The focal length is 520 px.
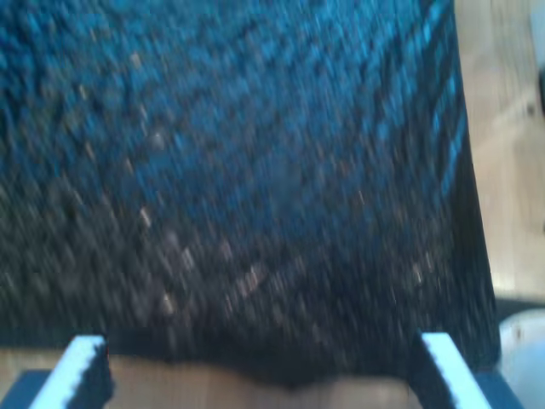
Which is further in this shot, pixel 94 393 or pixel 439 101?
pixel 439 101

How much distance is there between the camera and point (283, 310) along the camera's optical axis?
0.764 feet

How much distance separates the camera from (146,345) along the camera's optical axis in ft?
0.737

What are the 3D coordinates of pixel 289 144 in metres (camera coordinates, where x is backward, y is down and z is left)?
(-0.270, -0.033, -0.008)

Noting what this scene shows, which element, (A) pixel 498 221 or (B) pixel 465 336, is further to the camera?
(A) pixel 498 221

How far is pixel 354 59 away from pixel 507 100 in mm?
181

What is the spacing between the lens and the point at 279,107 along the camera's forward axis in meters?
0.279

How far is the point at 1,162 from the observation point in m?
0.238

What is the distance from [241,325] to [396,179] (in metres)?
0.113

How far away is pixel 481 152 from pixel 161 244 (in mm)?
276

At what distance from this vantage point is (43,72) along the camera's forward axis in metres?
0.261

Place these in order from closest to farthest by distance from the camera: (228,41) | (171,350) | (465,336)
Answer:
(171,350) → (465,336) → (228,41)

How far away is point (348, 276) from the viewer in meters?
0.244

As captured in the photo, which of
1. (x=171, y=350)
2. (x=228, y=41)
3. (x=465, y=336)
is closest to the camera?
(x=171, y=350)

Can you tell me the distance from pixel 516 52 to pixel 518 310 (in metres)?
0.211

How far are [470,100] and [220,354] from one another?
0.299 meters

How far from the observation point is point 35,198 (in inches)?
9.21

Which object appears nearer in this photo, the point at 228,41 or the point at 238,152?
the point at 238,152

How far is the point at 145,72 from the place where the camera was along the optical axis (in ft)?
0.895

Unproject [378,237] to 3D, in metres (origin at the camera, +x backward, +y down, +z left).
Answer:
(-0.256, 0.014, -0.052)

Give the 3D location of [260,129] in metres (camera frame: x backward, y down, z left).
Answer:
(-0.271, -0.041, 0.007)

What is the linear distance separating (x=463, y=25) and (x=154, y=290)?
1.121ft

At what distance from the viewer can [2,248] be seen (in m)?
0.226
